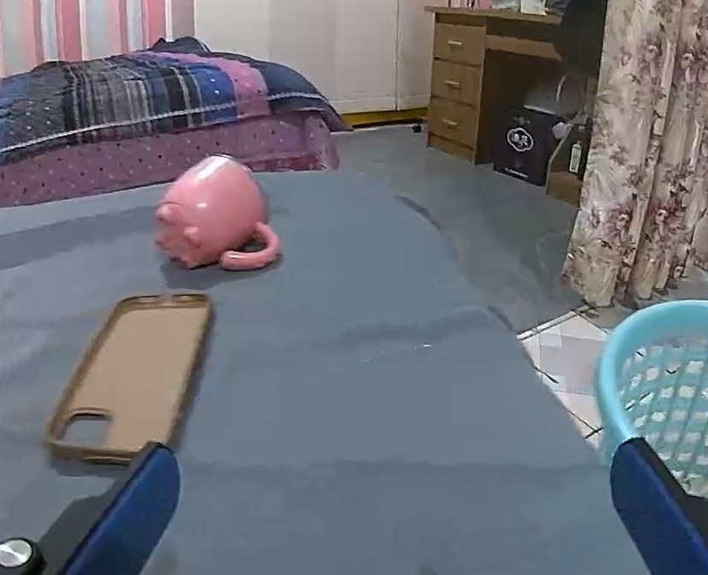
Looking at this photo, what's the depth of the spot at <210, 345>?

around 0.32 metres

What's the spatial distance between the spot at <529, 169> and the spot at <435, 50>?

around 0.79 metres

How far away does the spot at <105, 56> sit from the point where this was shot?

around 2.66 metres

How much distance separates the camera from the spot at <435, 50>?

around 2.41 metres

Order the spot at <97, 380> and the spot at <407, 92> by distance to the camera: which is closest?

the spot at <97, 380>

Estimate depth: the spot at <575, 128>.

around 1.94 metres

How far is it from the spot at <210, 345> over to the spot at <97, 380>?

around 0.08 metres

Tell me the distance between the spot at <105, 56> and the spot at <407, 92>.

around 1.84 metres

